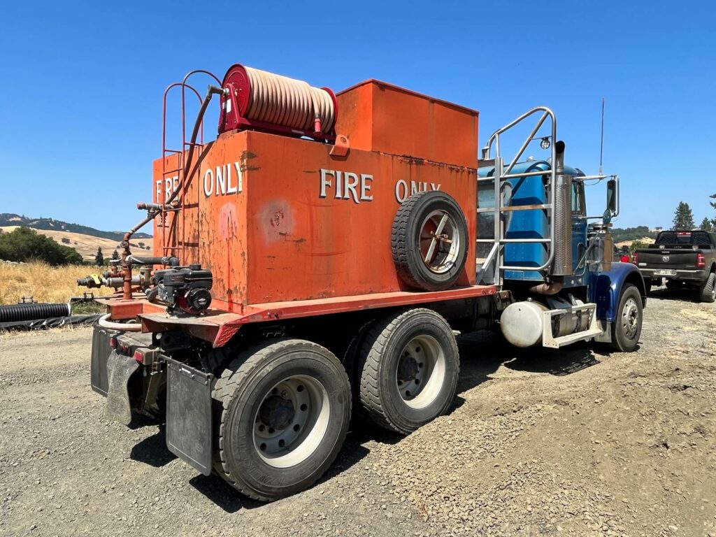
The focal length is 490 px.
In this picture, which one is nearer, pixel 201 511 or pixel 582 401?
pixel 201 511

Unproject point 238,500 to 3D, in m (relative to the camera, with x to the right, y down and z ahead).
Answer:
(-0.85, 1.66, 3.52)

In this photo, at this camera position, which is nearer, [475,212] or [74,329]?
[475,212]

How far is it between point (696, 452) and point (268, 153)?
4057 mm

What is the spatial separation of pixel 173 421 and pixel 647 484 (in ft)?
11.1

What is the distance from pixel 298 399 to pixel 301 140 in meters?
2.11

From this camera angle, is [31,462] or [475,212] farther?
[475,212]

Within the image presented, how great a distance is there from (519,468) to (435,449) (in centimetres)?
67

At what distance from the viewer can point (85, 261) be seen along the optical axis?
2969 centimetres

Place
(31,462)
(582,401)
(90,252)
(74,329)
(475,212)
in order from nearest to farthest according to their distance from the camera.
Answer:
(31,462), (582,401), (475,212), (74,329), (90,252)

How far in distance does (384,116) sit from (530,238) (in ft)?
8.95

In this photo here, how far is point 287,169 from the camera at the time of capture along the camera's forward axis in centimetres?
403

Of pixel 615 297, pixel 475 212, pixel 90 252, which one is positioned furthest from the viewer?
pixel 90 252

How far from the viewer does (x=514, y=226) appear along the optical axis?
6531mm

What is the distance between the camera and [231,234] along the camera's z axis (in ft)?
13.0

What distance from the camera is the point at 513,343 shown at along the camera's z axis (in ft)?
21.0

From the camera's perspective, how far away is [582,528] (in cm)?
310

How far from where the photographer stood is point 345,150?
14.4 ft

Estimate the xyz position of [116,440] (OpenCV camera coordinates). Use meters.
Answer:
(-2.20, 1.57, 4.49)

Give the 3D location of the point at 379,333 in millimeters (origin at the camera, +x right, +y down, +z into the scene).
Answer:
(189, 581, 4383)

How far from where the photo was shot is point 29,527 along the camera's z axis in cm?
317

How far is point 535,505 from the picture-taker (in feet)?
10.9

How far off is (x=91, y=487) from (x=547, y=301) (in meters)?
5.63
